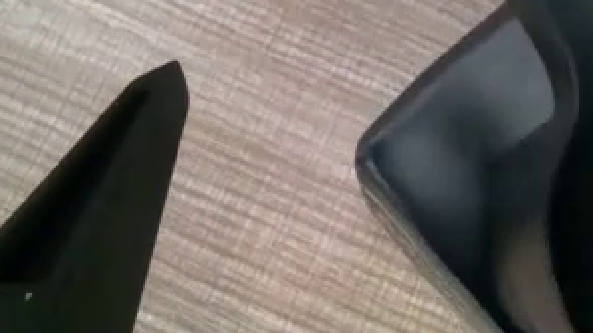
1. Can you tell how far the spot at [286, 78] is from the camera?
17.9 cm
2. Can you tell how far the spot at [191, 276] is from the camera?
17.8 cm
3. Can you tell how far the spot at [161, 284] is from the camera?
17.9 cm
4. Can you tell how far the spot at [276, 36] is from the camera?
18.1 cm
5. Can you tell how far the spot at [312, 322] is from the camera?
17.4 cm
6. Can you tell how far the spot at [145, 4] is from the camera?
18.6 cm
